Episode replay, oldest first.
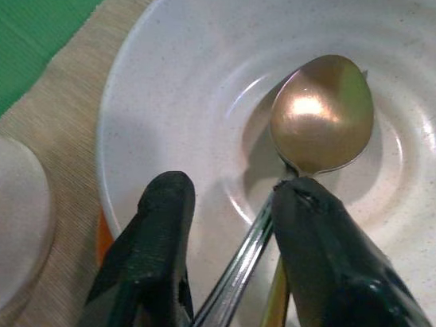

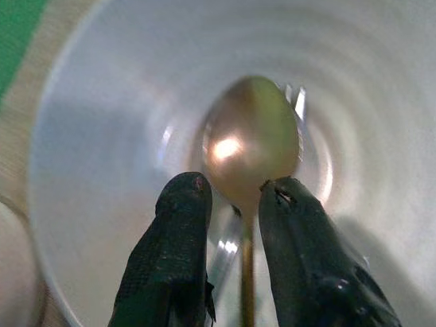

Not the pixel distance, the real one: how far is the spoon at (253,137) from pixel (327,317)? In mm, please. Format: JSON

{"estimate_mm": 79}

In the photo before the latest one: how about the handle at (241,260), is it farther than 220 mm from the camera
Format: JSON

{"estimate": false}

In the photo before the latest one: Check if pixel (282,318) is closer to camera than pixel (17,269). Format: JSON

{"estimate": true}

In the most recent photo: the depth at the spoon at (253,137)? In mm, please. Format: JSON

{"estimate_mm": 129}

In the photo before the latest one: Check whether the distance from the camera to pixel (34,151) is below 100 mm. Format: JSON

{"estimate": false}

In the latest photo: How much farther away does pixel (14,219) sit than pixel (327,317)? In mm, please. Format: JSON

{"estimate_mm": 129}

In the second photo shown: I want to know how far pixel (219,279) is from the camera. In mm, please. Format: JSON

{"estimate_mm": 126}

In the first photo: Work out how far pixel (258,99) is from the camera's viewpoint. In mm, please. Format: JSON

{"estimate_mm": 160}

